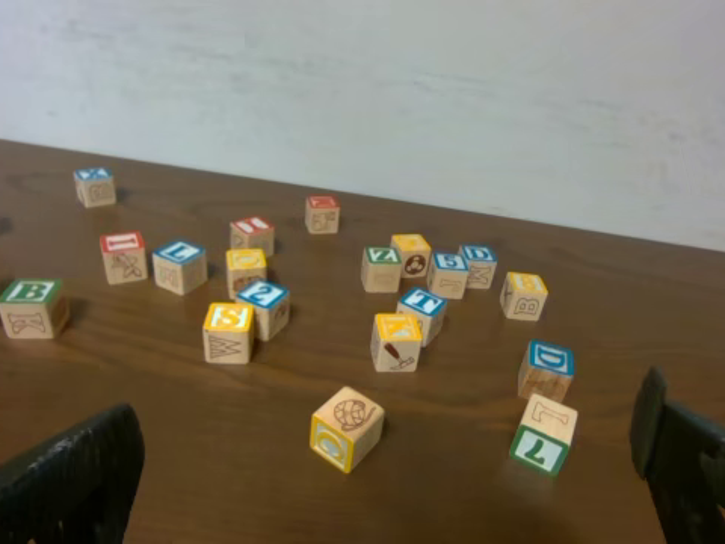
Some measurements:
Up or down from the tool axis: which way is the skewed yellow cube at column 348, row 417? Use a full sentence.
For pointing at the skewed yellow cube at column 348, row 417, the required vertical shift in the tool frame is down.
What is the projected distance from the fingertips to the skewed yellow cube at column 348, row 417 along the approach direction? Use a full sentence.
Moving straight along its axis, the tool tip reaches the level of the skewed yellow cube at column 348, row 417 after 0.141 m.
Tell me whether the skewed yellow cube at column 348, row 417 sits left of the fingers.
Yes.
